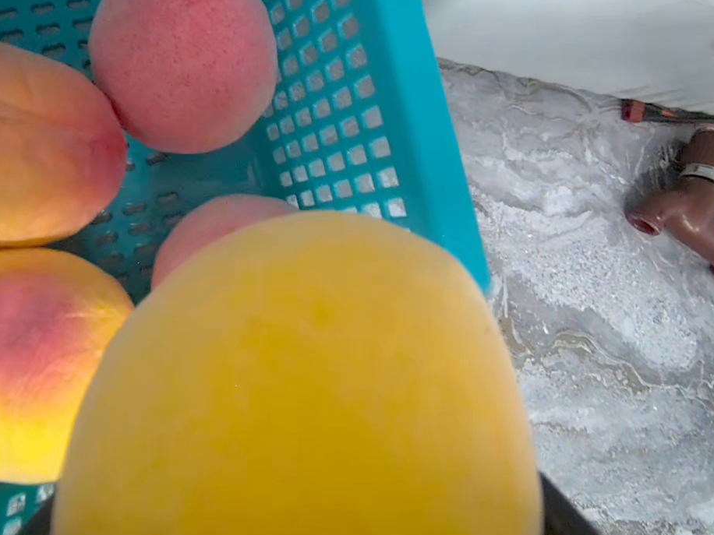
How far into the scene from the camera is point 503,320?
1.048 ft

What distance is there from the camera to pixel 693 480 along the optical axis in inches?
15.28

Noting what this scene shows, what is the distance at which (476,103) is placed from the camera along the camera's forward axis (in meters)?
0.304

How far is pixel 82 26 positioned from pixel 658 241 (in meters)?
0.367

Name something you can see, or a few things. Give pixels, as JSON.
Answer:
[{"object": "yellow peach", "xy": [295, 448]}]

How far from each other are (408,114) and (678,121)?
11.33 inches

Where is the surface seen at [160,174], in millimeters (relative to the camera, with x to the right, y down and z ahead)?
(-92, -41, 233)

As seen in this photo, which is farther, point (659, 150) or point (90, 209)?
point (659, 150)

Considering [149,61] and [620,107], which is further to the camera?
[620,107]

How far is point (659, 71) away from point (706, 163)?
0.100 metres

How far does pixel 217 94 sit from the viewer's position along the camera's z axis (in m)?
0.176

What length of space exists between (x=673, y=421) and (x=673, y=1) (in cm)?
27.5

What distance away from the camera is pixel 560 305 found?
336 mm

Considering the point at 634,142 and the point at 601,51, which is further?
the point at 634,142

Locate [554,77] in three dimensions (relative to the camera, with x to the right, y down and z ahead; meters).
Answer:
(0.111, -0.103, 0.300)

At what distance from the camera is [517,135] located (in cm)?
31.8

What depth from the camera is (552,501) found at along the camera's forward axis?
97 mm

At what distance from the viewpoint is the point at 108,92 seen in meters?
0.180
